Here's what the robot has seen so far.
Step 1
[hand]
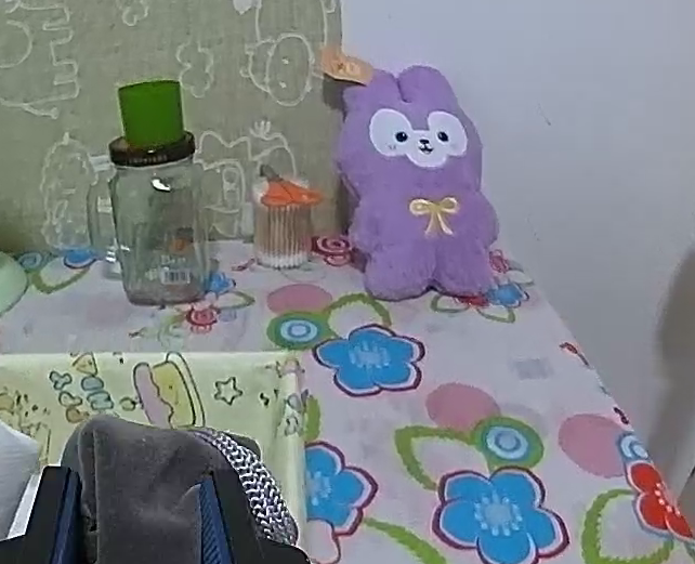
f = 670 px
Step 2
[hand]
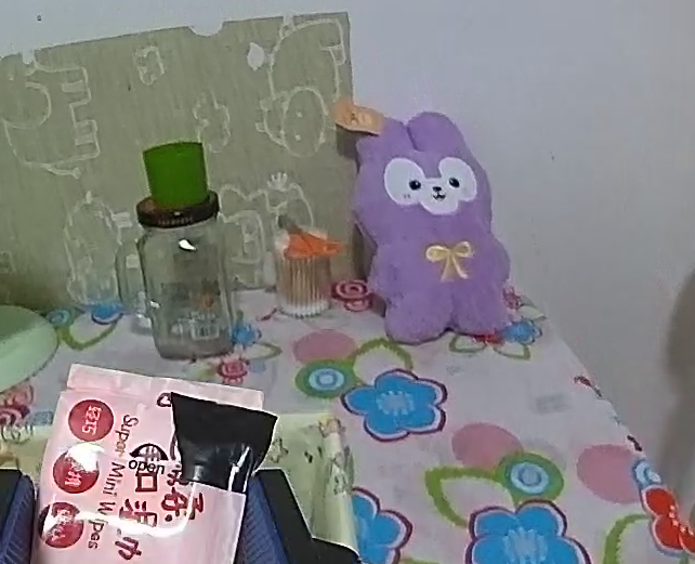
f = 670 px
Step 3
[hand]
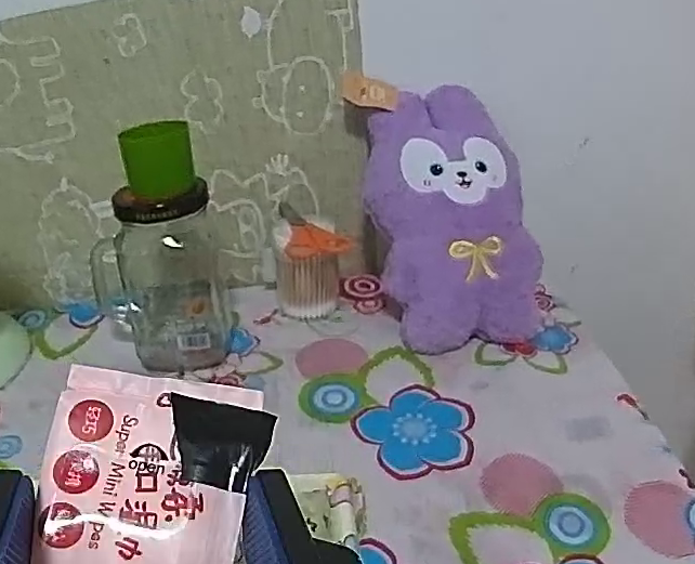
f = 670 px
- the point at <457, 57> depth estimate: 589 mm
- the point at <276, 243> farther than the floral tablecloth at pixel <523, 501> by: 178 mm
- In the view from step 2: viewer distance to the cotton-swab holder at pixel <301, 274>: 642 mm
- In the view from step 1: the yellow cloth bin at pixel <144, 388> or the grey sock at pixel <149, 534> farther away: the yellow cloth bin
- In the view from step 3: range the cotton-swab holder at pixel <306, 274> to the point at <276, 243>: 37 mm
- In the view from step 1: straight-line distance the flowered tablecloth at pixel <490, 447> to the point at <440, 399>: 57 mm
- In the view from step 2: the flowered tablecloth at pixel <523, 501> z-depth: 421 mm
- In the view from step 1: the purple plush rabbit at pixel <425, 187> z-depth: 576 mm
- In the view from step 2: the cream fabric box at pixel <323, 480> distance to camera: 324 mm
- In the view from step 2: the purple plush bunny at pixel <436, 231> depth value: 604 mm
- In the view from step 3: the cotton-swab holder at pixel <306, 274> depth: 561 mm
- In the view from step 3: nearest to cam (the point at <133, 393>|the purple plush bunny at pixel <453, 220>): the point at <133, 393>
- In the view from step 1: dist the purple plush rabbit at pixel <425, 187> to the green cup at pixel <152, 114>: 238 mm
